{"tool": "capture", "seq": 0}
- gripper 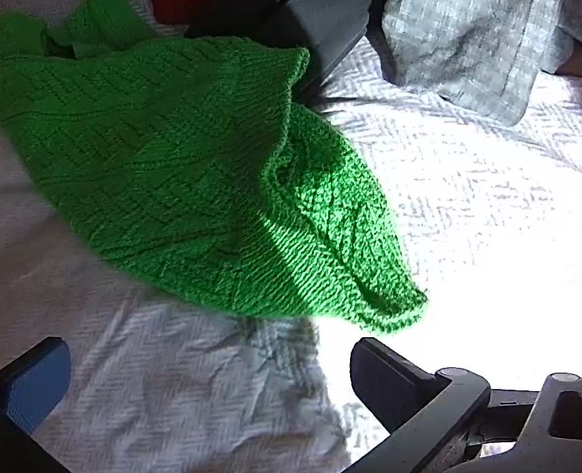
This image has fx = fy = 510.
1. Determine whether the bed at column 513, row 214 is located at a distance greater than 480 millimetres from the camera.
no
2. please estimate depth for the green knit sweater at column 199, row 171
approximately 366 millimetres
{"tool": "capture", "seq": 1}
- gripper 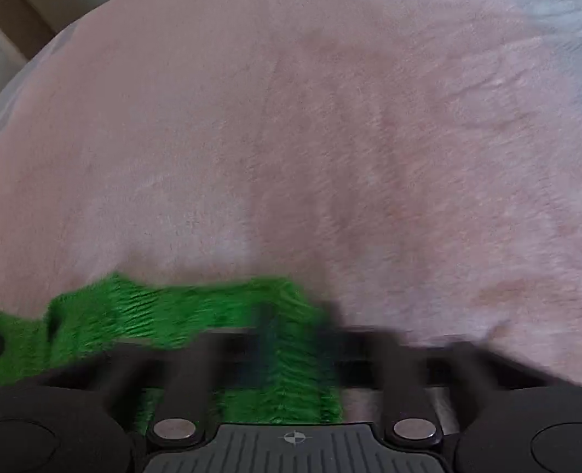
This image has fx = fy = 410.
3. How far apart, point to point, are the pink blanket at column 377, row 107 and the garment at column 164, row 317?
approximately 162 millimetres
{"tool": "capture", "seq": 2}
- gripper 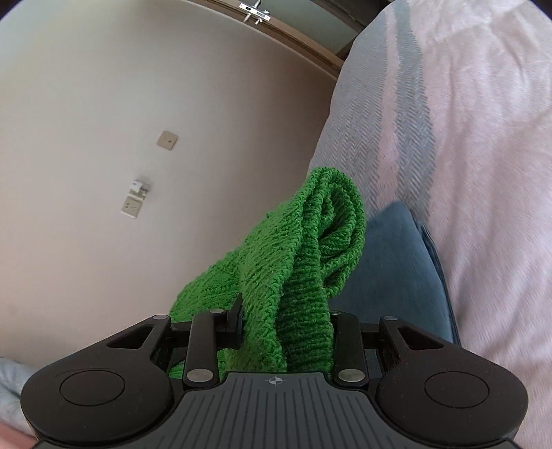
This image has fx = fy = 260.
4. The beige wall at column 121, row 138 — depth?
approximately 1107 millimetres
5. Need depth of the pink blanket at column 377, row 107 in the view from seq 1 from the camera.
approximately 224 millimetres
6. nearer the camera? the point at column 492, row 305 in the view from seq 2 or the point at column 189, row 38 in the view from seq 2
the point at column 492, row 305 in the view from seq 2
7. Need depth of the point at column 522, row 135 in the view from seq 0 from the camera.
approximately 312 millimetres
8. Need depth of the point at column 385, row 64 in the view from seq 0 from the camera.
approximately 345 millimetres
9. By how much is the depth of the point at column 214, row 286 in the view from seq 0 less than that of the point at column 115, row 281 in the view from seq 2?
748 millimetres
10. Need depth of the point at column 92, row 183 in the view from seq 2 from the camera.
approximately 1032 millimetres
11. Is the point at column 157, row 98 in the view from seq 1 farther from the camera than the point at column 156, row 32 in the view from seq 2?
no
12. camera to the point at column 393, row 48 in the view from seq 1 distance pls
approximately 245 millimetres
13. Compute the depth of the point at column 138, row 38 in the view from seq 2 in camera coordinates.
approximately 1110 millimetres
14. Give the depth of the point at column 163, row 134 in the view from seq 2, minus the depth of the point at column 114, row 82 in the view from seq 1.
773 millimetres
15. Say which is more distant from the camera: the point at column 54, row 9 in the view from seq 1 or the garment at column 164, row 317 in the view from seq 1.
the point at column 54, row 9 in the view from seq 1
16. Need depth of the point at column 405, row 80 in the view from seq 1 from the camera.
approximately 226 millimetres
